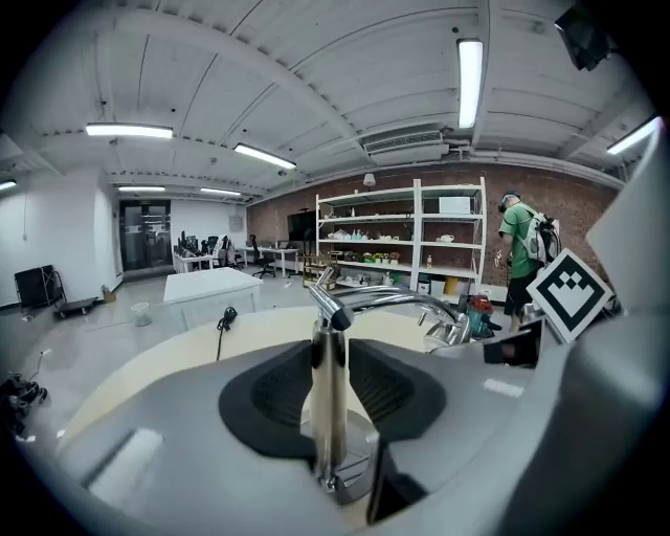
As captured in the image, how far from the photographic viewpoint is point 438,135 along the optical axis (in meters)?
1.724

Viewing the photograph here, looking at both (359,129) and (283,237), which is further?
(283,237)

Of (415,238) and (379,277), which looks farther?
(379,277)

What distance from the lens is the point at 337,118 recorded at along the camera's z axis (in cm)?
178.7

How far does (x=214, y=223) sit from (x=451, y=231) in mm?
6839

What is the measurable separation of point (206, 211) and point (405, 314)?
21.233 ft

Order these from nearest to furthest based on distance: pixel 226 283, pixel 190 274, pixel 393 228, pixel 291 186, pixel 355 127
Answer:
pixel 226 283 → pixel 190 274 → pixel 355 127 → pixel 393 228 → pixel 291 186

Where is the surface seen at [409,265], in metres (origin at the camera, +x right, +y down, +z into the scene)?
(1.468, 0.005, 2.696)

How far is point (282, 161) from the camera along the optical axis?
8.587 feet

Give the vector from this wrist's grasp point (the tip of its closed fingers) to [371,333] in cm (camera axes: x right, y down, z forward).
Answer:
(12.4, 16.5, 36.0)

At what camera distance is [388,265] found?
2770 mm

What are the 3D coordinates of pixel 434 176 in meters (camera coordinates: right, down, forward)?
(2.022, -1.707, 2.456)

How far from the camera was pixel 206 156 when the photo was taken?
248.0 centimetres

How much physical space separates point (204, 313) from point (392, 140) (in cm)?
326.4

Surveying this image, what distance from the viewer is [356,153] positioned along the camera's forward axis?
2965 millimetres

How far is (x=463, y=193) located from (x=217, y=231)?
6850 mm

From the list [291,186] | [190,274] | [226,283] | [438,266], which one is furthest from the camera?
[291,186]

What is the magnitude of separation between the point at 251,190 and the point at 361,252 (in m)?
4.326

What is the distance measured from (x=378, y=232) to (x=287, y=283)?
2367 millimetres

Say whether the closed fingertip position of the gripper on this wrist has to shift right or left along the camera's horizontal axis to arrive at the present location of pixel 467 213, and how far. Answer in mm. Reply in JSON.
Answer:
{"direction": "right", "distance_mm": 2013}

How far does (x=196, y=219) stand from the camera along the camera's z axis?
168.95 inches

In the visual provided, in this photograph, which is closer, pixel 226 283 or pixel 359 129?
pixel 226 283

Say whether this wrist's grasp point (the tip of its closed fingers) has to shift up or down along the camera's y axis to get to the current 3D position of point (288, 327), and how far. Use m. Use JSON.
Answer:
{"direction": "down", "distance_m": 0.160}

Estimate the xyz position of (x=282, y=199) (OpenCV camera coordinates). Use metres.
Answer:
(-1.581, -2.193, 4.906)

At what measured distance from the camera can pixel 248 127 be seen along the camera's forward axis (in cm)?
191.5

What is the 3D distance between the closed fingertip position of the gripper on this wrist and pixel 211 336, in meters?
0.519

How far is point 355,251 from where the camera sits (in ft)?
11.661
